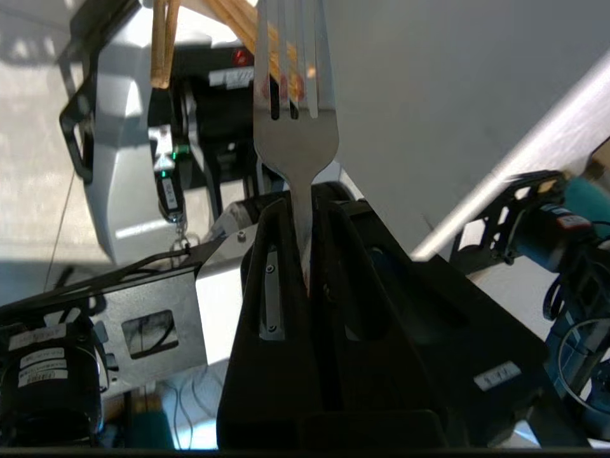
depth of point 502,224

~59.8 centimetres.

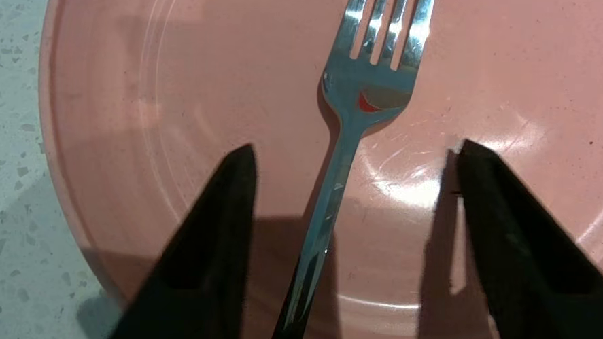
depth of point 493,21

~14.5 centimetres.

